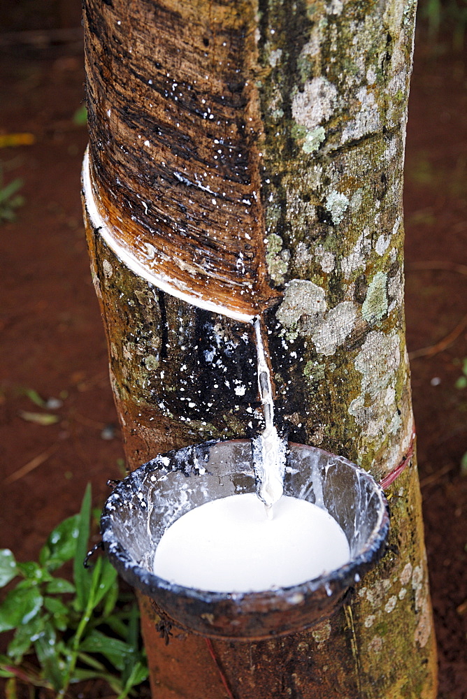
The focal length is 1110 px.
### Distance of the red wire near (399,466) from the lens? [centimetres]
62.8

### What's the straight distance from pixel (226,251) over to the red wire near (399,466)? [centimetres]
17.3

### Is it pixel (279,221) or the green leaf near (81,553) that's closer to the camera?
pixel (279,221)

